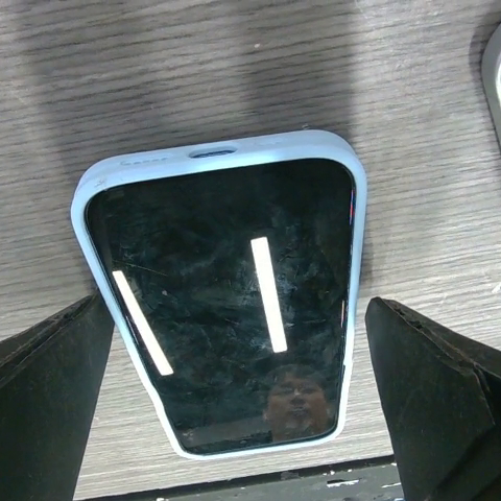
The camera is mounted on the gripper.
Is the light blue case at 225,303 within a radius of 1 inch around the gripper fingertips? Yes
